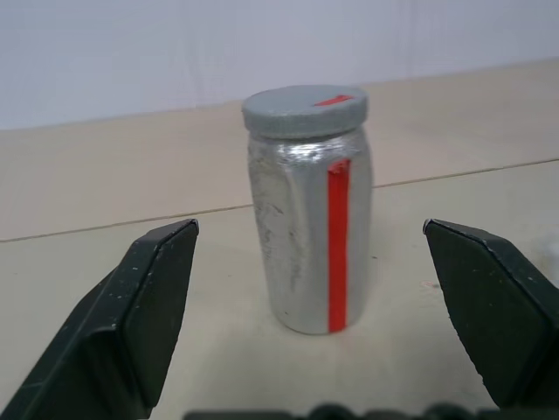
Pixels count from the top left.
- Estimate how far pixel (207, 16) lies from pixel (354, 365) in the physical scene. No need to be exact. Don't use digits.
- Twenty-five inches.
- Can you tell if pixel (102, 291) is closer to the camera than pixel (207, 16)? (yes/no)
- Yes.
- Could you estimate how far pixel (396, 378) is from the camera? No need to be exact. Don't use digits.
- Six inches.
- Give the depth of pixel (145, 276) relative to the camera. No need to be exact. Don't use digits.
- Three inches.
